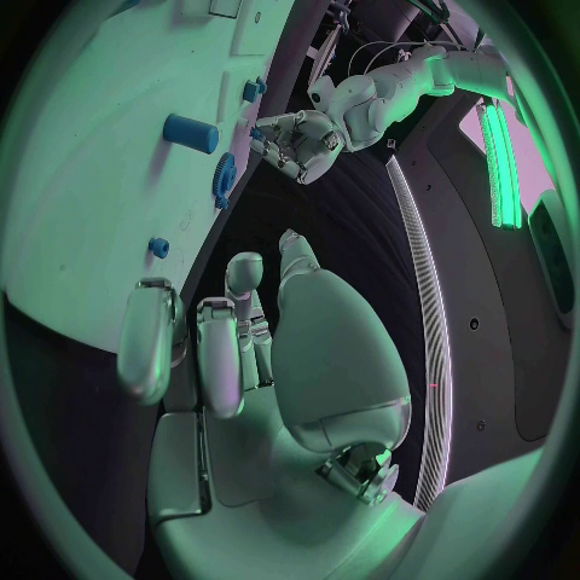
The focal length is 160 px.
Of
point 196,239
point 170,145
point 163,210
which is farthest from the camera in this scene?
point 196,239

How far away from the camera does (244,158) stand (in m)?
0.33

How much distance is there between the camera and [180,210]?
150mm

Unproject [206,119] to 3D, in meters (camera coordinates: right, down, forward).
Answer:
(-0.085, -0.145, 0.124)

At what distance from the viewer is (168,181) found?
0.11 metres

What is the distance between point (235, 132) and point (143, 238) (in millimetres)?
211

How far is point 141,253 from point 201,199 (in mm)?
123

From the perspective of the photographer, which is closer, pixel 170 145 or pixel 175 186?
pixel 170 145

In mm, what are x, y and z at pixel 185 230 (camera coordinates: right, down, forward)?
(-128, -60, 179)

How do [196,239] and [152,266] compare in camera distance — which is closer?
[152,266]

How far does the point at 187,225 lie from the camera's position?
0.18m

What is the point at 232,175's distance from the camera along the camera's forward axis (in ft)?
0.81

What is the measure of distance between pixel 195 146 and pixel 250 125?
0.883 ft

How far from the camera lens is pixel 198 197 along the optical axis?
186mm

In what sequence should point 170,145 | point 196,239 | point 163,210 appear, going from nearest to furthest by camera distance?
1. point 170,145
2. point 163,210
3. point 196,239

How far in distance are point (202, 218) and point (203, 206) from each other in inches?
0.74

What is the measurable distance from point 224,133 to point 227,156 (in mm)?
38

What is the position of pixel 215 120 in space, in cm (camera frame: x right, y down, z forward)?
(-8.4, -16.2, 14.4)

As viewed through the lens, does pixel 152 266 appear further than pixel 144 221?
Yes

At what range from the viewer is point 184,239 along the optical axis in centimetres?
18.5

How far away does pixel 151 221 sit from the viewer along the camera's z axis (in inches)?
3.99

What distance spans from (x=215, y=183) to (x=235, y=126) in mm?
82

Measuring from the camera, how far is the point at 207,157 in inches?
6.45
